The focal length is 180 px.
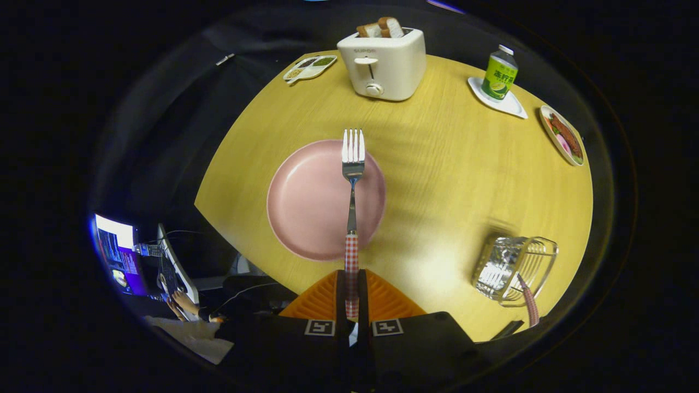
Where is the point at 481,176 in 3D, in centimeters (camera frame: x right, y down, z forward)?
(20.3, -5.0, 23.3)

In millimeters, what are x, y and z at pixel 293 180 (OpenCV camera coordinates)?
(-107, -47, 297)

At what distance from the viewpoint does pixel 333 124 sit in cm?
32.2

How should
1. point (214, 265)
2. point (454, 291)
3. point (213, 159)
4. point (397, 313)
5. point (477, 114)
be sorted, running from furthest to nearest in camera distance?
point (214, 265) > point (213, 159) > point (477, 114) > point (454, 291) > point (397, 313)

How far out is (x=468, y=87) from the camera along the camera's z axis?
0.266 m

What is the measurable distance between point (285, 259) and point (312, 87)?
0.478 meters

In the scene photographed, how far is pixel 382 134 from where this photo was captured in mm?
291

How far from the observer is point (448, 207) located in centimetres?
24.0

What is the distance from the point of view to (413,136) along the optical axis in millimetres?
276

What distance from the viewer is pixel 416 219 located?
0.248 metres

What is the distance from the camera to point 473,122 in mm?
251

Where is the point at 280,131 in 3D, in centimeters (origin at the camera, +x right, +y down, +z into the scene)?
(-17.0, -19.1, 35.6)

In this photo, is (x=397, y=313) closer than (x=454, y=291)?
Yes

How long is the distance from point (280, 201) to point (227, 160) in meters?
0.267

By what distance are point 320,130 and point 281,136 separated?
0.327 ft

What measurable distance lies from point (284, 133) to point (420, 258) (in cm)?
38.9

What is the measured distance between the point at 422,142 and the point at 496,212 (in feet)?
0.590

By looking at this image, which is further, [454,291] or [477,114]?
[477,114]

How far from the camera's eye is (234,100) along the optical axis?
24.70 inches

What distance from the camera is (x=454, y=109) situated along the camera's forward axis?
0.871 ft

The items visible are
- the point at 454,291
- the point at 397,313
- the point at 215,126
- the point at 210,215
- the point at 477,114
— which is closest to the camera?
the point at 397,313

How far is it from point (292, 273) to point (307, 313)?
0.222 m

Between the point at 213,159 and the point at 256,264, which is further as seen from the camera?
the point at 213,159
